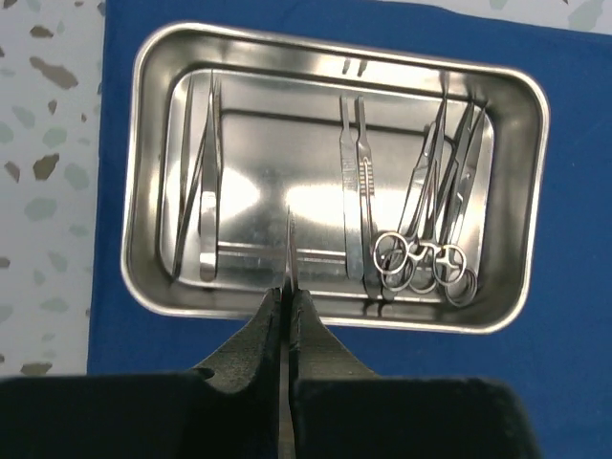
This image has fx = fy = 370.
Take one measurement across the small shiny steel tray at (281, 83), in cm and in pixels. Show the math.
True size: about 24.3 cm
Edge pixels: (128, 165), (538, 193)
Size in pixels = sqrt((538 - 128)^2 + (193 - 165)^2) = 411 px
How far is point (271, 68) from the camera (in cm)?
24.6
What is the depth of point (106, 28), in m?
0.236
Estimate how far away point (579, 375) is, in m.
0.281
